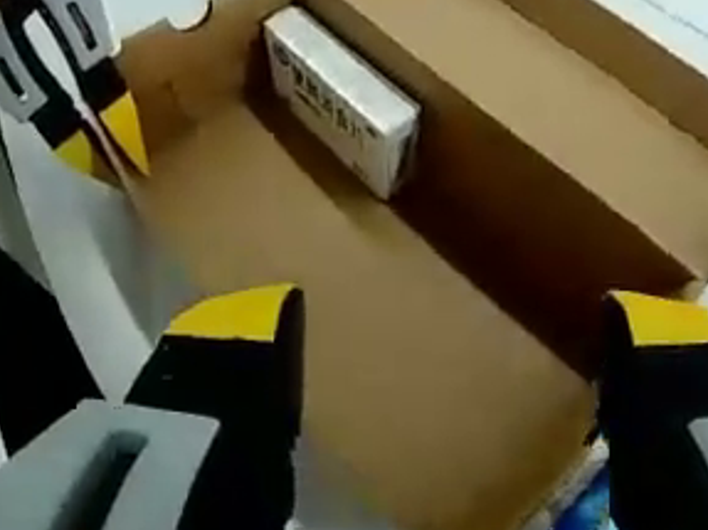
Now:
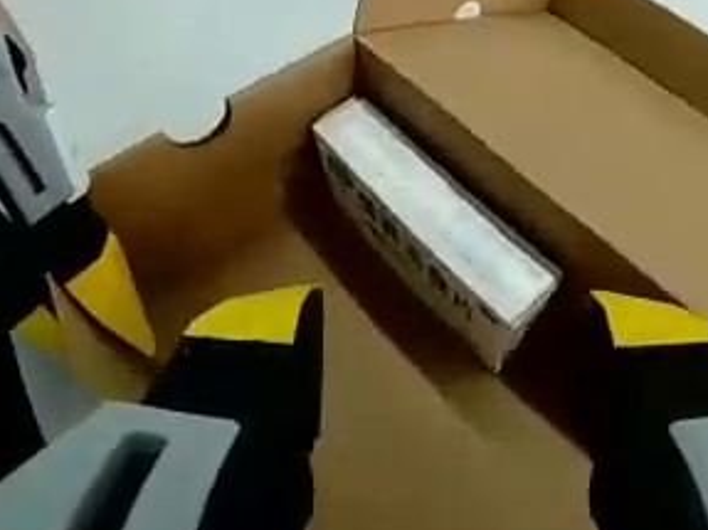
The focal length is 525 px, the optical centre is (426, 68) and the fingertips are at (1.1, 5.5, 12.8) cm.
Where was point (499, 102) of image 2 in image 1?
[390, 7]
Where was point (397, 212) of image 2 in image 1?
[318, 72]
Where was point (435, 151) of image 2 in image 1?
[346, 38]
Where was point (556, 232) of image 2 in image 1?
[426, 89]
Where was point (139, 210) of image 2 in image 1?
[144, 75]
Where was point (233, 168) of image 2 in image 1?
[208, 50]
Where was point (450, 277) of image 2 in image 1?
[349, 110]
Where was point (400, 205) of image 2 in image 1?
[320, 69]
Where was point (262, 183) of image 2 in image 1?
[227, 65]
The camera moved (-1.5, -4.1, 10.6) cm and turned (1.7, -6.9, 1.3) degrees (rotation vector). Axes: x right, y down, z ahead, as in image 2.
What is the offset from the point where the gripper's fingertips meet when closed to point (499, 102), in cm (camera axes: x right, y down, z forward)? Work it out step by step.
Same point in image 1: (390, 7)
Lens distortion: small
With the camera's turn undone = (390, 7) rotated by (-1.7, 6.9, -1.3) degrees = (452, 23)
Parallax in y = 23 − 102 = -79 px
Pixels from centre = 23 − 68 = -45 px
Depth = (focal length × move down − pixels from centre × move ahead) / parallax = (525 × (-4.1) − (-45) × 10.6) / (-79) = (-2152.5 − (-477)) / (-79) = -1675.5 / (-79) = 21.2 cm
Right of the camera = (x − centre x) × depth / focal length = (499 − 426) × 21.2 / 525 = 2.9 cm
Down from the camera = (y − centre y) × depth / focal length = (102 − 68) × 21.2 / 525 = 1.4 cm
From the fingertips = (right, down, depth) − fingertips = (2.9, 1.4, 21.2) − (1.1, 5.5, 12.8) = (1.8, -4.1, 8.4) cm
Between the fingers? no
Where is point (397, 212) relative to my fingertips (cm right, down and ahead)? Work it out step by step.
Same point in image 1: (318, 72)
Lens distortion: small
With the camera's turn undone = (318, 72) rotated by (-1.7, 6.9, -1.3) degrees = (383, 89)
Parallax in y = 89 − 212 = -123 px
Pixels from centre = 89 − 68 = 21 px
Depth = (focal length × move down − pixels from centre × move ahead) / parallax = (525 × (-4.1) − 21 × 10.6) / (-123) = (-2152.5 − 222.6) / (-123) = -2375.1 / (-123) = 19.3 cm
Right of the camera ≈ -1.1 cm
Down from the camera ≈ 5.5 cm
From the fingertips = (right, down, depth) − fingertips = (-1.1, 5.5, 19.3) − (1.1, 5.5, 12.8) = (-2.2, 0.0, 6.5) cm
Between the fingers? no
